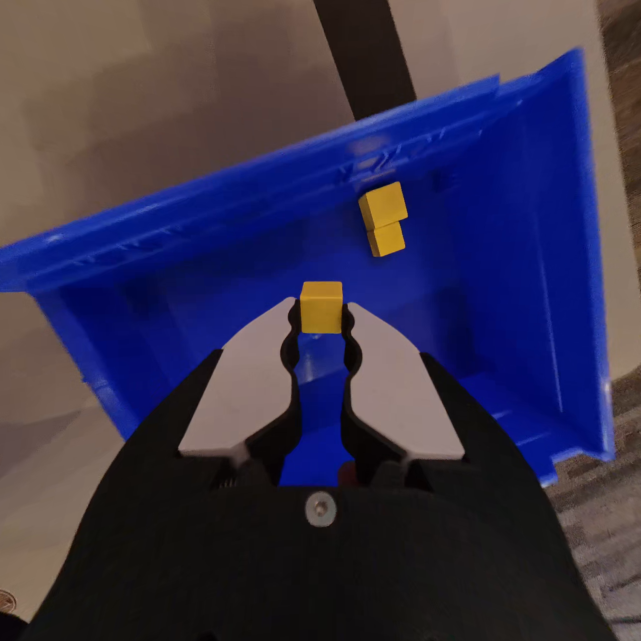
The photo places pixel column 267, row 96 at a depth of 19.0 cm.
In terms of distance to the camera, between pixel column 234, row 143 and pixel column 451, row 103 the larger belongs to pixel column 234, row 143.
Pixel column 170, row 461 has a depth from the camera of 6.1 cm.
Pixel column 125, row 175 sits 19.3 cm from the camera.
Of pixel column 472, row 60 and pixel column 429, row 364, the camera is farther from pixel column 472, row 60.
The distance separating pixel column 267, row 96 and pixel column 125, row 175 is roughly 11.6 cm.
